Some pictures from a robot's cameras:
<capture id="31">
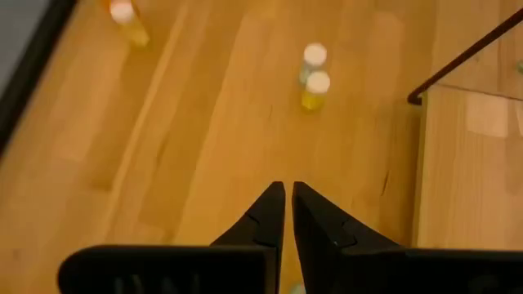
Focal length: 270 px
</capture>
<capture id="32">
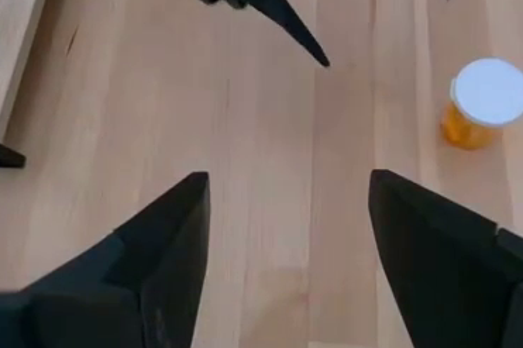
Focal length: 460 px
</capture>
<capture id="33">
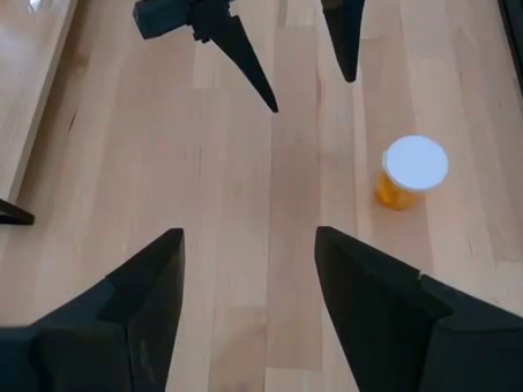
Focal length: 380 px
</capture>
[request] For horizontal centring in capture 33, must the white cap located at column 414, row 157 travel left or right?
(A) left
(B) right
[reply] A
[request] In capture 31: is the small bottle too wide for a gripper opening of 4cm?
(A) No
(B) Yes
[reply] A
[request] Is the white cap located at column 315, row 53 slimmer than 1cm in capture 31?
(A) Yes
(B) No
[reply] B
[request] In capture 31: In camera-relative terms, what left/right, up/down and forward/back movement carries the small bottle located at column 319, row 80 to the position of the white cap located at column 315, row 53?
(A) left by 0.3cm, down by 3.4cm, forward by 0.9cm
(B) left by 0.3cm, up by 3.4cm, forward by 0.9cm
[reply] B
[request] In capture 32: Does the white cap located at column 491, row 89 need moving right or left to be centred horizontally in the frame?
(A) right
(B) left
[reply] B
